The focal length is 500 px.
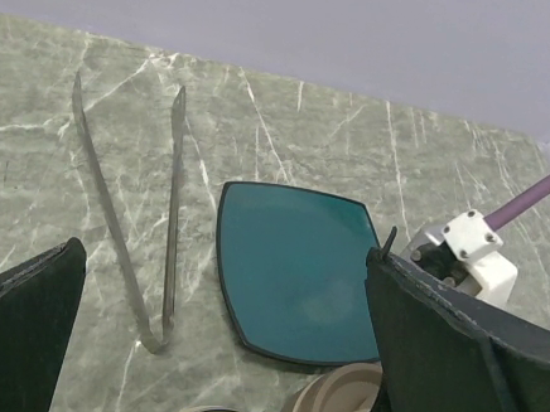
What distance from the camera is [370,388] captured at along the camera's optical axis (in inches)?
14.94

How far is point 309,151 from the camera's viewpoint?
0.600 metres

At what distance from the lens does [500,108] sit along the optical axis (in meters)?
0.826

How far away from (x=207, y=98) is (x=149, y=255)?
0.225m

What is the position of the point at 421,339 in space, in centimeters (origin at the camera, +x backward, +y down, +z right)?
(-10.5, 2.8, 3.1)

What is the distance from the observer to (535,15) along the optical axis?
0.673m

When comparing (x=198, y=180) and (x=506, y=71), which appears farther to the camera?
(x=506, y=71)

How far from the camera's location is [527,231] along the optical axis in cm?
71.8

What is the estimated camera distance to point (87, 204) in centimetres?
42.5

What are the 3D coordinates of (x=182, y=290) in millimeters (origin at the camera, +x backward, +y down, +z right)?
(-422, 73, -80)

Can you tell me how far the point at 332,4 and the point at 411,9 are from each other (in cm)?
10.7

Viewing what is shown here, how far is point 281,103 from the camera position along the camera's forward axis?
629 mm

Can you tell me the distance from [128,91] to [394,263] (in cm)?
46.0

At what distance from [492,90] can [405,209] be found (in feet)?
0.993

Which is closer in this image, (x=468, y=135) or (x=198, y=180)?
(x=198, y=180)

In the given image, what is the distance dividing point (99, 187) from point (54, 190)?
39 mm

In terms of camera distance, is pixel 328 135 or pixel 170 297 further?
pixel 328 135

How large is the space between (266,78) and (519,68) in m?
0.393

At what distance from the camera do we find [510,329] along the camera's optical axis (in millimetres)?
88

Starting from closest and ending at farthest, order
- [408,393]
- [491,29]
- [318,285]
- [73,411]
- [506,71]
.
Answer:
[408,393], [73,411], [318,285], [491,29], [506,71]

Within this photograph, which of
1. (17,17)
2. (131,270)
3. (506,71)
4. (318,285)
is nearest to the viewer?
(131,270)

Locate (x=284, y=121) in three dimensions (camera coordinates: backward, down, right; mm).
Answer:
(-612, -105, 11)

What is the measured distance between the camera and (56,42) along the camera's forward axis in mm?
516
